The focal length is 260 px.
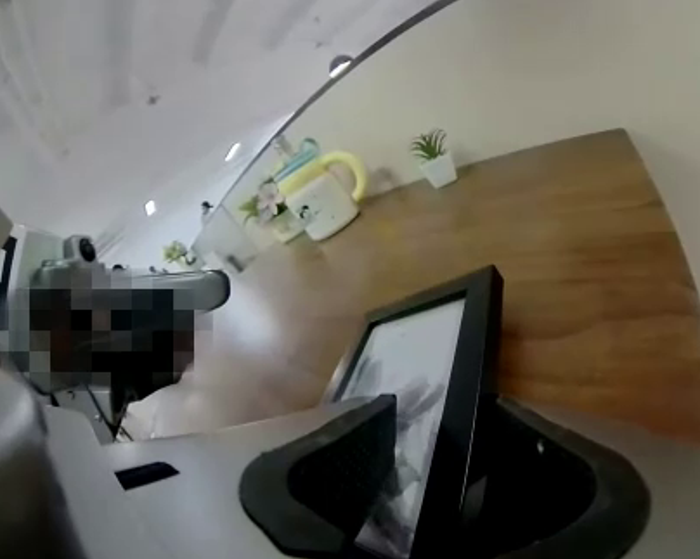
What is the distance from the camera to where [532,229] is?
0.173 meters

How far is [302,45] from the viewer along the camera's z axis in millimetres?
4021

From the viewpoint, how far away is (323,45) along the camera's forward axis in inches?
161.29

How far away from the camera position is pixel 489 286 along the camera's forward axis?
0.111 metres

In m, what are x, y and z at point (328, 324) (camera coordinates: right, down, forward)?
(-0.022, 0.044, 0.263)

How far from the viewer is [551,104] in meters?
0.245

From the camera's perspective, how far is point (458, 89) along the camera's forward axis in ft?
1.067

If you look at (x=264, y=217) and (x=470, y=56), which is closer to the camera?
(x=470, y=56)

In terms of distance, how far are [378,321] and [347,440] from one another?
0.085m

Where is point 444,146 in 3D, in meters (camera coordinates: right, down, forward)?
(0.155, -0.240, 0.409)

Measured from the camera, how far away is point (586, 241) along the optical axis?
0.418ft

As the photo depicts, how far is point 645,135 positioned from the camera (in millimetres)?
171

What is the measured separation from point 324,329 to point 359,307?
41mm

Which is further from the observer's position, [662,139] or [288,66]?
[288,66]

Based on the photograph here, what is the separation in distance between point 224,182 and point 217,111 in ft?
4.125

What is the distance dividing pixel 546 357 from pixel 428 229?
212mm

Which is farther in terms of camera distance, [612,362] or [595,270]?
[595,270]

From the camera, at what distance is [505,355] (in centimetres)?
11.8

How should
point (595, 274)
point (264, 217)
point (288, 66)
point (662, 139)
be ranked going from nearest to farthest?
point (595, 274) < point (662, 139) < point (264, 217) < point (288, 66)

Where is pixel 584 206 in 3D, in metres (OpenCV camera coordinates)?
(0.185, -0.061, 0.150)

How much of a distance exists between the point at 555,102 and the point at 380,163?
359 mm

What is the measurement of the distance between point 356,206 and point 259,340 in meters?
0.323

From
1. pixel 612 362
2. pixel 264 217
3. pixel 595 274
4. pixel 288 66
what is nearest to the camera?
pixel 612 362
